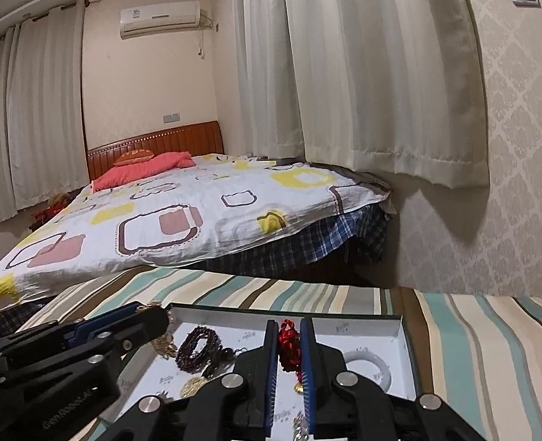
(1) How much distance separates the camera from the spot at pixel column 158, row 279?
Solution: About 527 mm.
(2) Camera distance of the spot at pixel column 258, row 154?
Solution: About 1586 mm.
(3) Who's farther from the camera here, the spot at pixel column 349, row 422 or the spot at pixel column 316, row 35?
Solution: The spot at pixel column 316, row 35.
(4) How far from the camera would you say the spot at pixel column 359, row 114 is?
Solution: About 819 mm.
